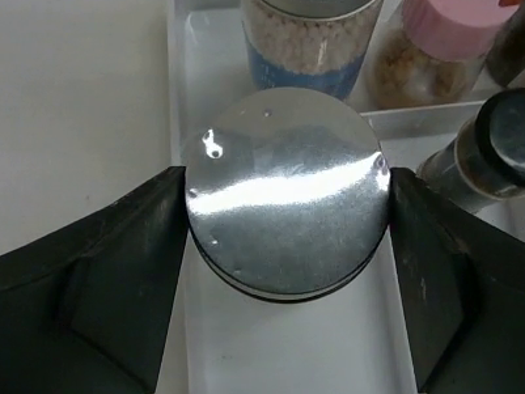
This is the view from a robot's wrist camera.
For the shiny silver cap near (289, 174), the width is 5.4 centimetres.
